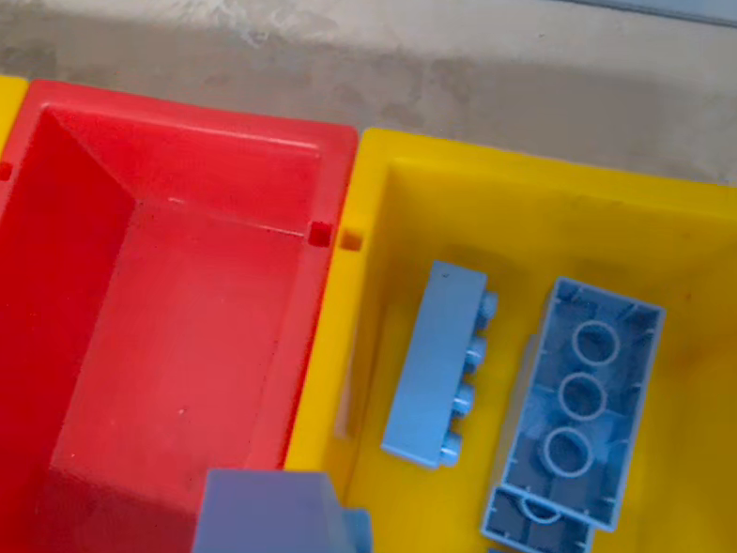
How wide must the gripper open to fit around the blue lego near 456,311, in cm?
The blue lego near 456,311 is approximately 2.2 cm in width.

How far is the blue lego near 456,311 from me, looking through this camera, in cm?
From where the picture was taken, the blue lego near 456,311 is about 21.4 cm away.

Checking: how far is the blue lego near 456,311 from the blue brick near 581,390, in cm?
In the real scene, the blue lego near 456,311 and the blue brick near 581,390 are separated by 4.4 cm, point to point.

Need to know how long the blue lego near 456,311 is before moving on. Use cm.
The overall length of the blue lego near 456,311 works out to 6.2 cm.

